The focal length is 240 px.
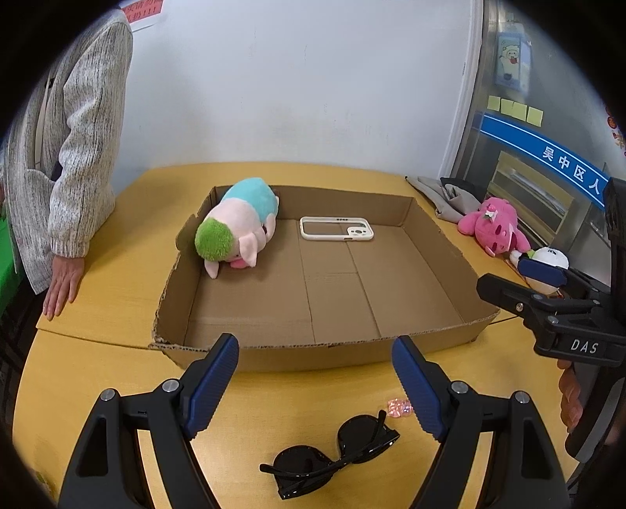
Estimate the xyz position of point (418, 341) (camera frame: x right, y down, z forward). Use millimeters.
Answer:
(114, 79, 240)

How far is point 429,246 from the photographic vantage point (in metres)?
0.44

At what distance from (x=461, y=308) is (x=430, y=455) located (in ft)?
0.81

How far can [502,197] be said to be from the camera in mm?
741

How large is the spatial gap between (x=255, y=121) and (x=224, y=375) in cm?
86.2

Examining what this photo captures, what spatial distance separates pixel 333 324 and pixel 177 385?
0.26 meters

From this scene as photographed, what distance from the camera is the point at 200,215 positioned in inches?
13.46

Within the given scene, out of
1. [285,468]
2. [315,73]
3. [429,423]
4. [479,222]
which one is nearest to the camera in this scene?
[429,423]

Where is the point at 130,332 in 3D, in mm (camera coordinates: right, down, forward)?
(-253, 86, 249)

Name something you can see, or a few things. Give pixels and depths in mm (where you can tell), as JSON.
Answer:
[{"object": "box", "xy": [321, 345], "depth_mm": 201}, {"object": "bench", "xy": [98, 392]}]

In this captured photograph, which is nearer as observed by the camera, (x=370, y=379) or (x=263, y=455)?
(x=263, y=455)

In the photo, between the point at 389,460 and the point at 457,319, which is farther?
the point at 457,319

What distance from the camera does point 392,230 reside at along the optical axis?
1.732 ft

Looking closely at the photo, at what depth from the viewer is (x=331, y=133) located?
0.79 metres

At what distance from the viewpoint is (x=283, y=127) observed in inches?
29.46

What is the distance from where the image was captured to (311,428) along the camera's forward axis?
212 mm

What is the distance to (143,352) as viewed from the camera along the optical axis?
0.777 ft

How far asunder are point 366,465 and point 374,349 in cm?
13.0
